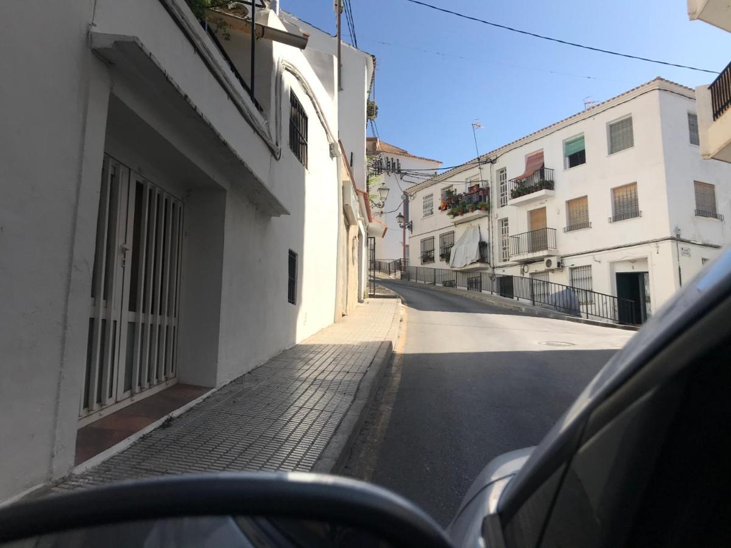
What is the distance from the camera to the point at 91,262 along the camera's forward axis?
10.8ft

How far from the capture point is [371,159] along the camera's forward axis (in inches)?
1203

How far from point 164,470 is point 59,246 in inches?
65.4

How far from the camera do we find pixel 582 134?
71.3ft

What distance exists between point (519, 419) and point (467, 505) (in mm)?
3616

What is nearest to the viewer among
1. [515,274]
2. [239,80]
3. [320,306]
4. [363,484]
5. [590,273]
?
[363,484]

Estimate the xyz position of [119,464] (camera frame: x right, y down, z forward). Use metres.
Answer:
(-1.78, 1.38, 3.43)

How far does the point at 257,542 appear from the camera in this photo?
72 cm

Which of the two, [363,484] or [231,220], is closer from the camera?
[363,484]

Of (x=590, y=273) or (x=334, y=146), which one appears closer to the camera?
(x=334, y=146)

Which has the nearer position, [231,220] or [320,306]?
[231,220]

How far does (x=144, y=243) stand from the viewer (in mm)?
4668

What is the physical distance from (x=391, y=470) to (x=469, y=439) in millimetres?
999

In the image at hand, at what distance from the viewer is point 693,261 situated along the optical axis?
58.8 ft

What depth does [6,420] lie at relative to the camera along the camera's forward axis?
103 inches

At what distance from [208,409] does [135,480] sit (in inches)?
171

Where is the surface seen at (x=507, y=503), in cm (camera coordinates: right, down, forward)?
(37, 59, 123)

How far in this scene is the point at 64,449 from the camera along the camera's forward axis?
305 cm

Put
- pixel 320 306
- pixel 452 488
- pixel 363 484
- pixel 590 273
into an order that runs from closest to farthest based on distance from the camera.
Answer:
pixel 363 484
pixel 452 488
pixel 320 306
pixel 590 273

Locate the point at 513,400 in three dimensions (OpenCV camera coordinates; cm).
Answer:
(176, 151, 564)

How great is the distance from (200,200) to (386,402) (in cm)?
330

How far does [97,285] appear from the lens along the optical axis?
399 centimetres

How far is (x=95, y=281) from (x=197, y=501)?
12.7 ft
